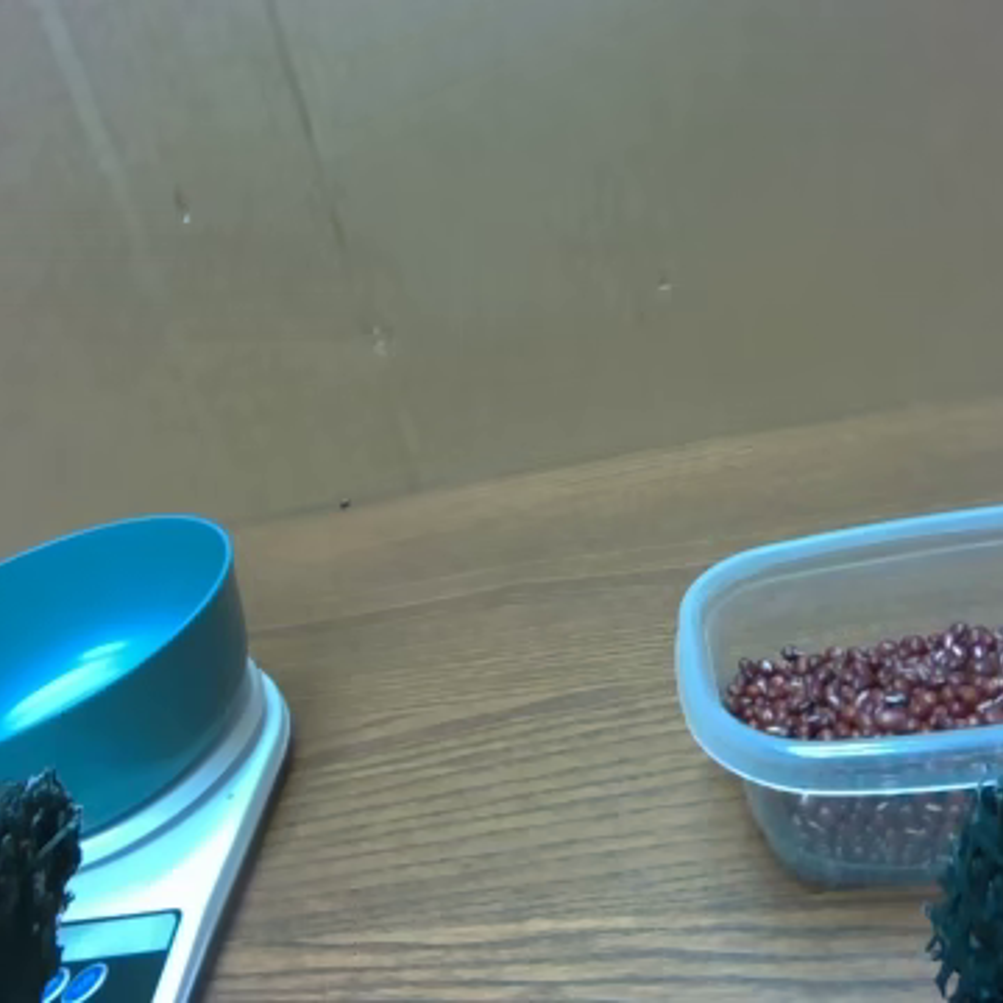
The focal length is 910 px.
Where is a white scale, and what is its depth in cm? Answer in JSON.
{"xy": [168, 859], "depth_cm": 33.8}
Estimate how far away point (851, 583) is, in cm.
33.7
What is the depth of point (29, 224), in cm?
58.6
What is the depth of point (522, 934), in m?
0.30
